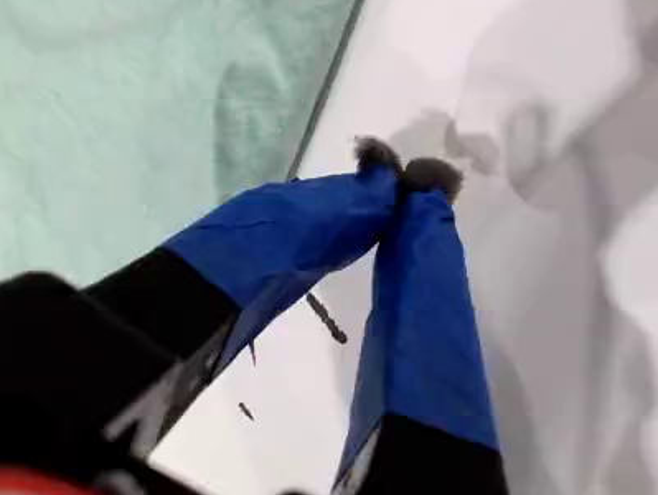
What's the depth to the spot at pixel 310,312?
8.7 in or so.
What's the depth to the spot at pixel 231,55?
7.8 in or so.
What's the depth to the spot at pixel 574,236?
6.5 in or so.
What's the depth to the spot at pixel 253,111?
7.7 in or so.
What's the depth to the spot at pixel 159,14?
9.5 in or so.
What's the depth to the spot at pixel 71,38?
10.7 in or so.
